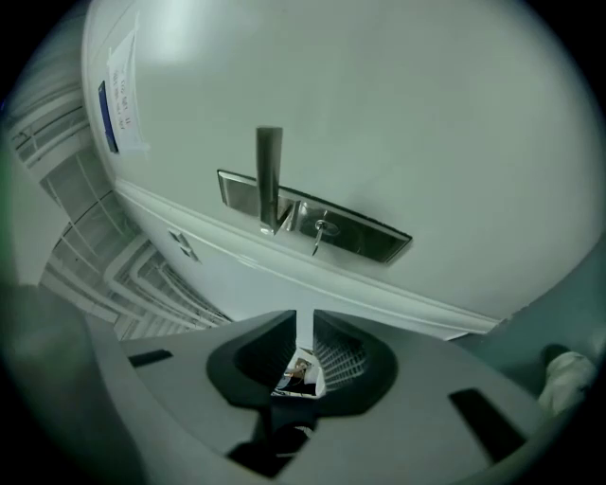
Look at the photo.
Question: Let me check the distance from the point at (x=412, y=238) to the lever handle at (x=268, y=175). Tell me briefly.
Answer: About 0.225 m.

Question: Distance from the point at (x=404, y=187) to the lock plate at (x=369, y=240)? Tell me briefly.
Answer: roughly 0.094 m

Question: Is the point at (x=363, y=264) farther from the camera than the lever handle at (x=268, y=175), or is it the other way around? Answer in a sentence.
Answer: The point at (x=363, y=264) lies farther out.

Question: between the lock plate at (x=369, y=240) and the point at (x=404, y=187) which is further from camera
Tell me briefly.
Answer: the lock plate at (x=369, y=240)

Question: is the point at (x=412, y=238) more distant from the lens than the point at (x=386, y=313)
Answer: no

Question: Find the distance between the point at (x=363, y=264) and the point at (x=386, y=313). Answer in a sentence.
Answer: They're about 0.202 m apart.

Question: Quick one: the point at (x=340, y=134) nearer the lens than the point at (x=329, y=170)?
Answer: yes

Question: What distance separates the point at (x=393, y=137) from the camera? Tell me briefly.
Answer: Looks like 0.121 m.

